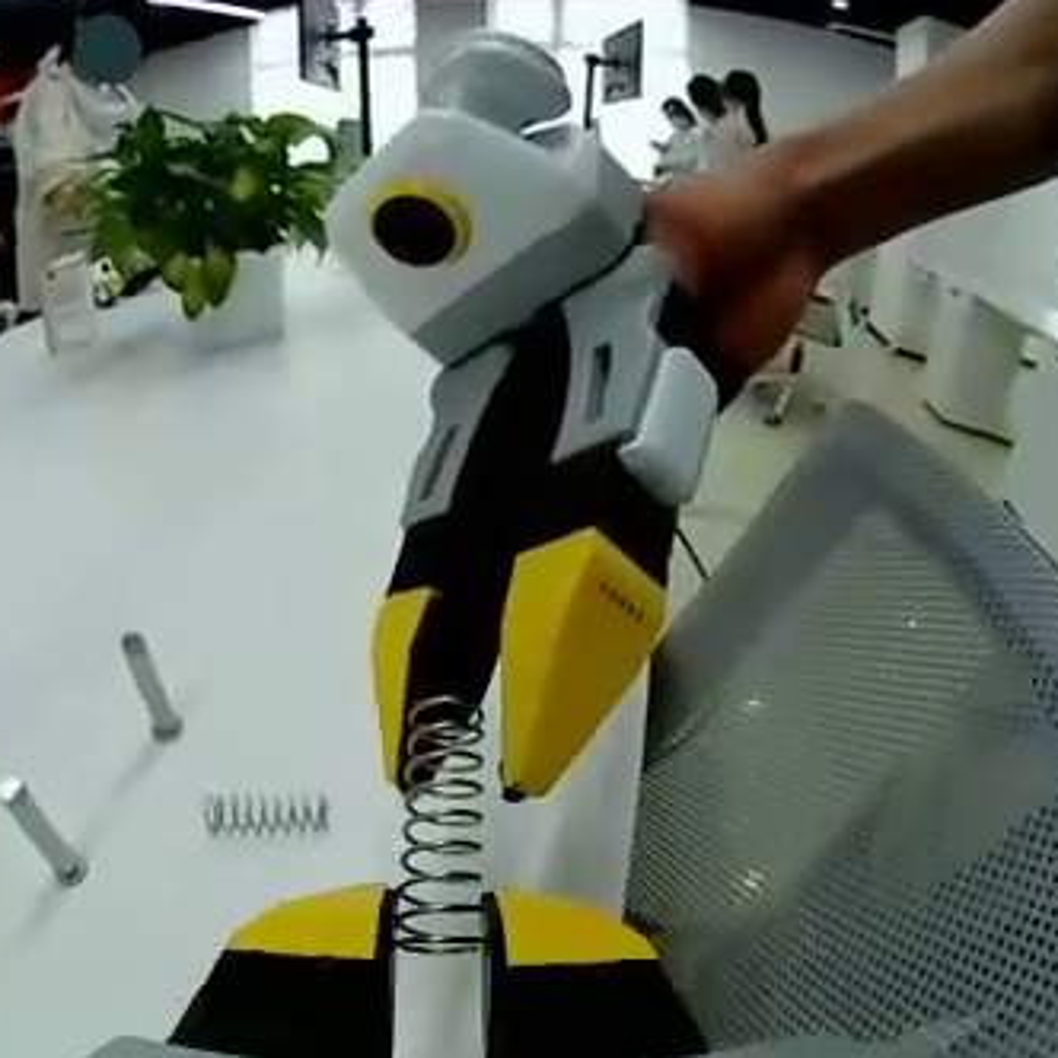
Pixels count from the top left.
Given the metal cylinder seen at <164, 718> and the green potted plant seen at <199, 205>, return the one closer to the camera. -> the metal cylinder
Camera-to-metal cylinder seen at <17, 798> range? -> approximately 19.8 cm
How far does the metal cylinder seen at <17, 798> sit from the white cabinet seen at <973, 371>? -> approximately 374.7 cm
